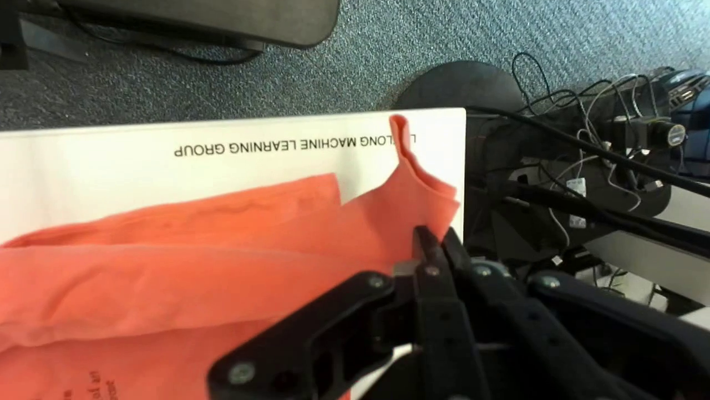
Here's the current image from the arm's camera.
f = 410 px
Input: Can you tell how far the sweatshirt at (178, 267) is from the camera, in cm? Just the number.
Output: 20.2
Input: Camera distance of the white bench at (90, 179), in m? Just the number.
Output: 0.240
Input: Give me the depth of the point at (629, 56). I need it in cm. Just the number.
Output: 136.0
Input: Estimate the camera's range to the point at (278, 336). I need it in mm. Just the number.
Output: 97
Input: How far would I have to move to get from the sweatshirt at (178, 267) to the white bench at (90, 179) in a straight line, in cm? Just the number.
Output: 9.1
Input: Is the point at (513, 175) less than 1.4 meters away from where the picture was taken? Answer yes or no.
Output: yes
